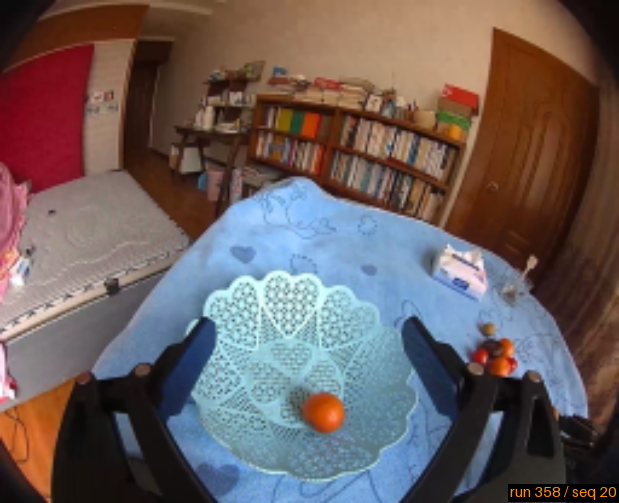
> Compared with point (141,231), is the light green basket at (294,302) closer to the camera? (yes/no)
yes
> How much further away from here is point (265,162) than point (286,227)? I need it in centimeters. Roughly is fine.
about 158 cm
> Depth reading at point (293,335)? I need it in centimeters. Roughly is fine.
about 26 cm
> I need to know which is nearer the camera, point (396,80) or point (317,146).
point (396,80)
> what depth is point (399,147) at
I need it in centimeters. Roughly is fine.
about 125 cm
